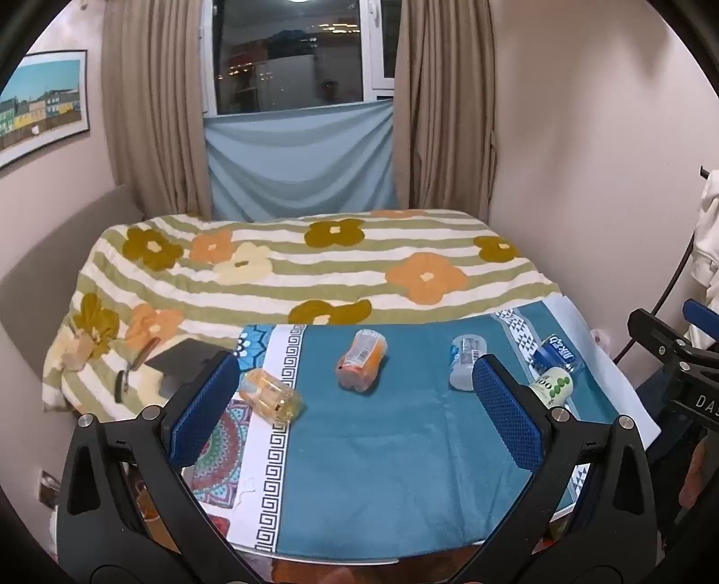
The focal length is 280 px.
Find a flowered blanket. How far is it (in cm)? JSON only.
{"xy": [292, 265], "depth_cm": 102.4}
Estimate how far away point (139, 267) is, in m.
0.875
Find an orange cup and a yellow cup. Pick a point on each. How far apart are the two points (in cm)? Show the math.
Orange cup: pixel (362, 360), depth ~ 38.4 cm
Yellow cup: pixel (272, 395), depth ~ 33.5 cm
Offset in the image plane ~ 12.8 cm
Depth offset = 38.4 - 33.5 = 4.9 cm
Distance = sqrt(offset in the image plane**2 + depth offset**2) = sqrt(12.8**2 + 4.9**2) = 13.7 cm
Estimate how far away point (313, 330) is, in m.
0.513
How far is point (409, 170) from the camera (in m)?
1.447
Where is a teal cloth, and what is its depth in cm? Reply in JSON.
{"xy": [382, 472], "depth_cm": 29.1}
